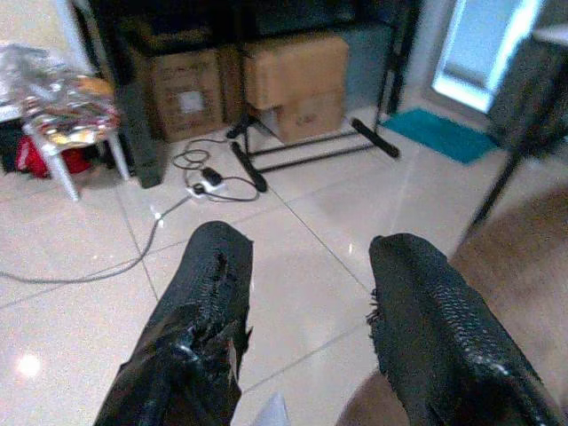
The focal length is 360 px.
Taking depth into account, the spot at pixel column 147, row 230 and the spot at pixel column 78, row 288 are 27.6 cm apart.
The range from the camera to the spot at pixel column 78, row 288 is 105.2 cm.
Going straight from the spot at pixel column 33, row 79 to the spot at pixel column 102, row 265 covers 61.3 cm.
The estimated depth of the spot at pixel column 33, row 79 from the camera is 109.9 cm.
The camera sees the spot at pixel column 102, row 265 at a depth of 111.3 cm.
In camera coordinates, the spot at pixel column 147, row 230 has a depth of 122.9 cm.
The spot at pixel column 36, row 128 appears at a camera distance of 117.0 cm.
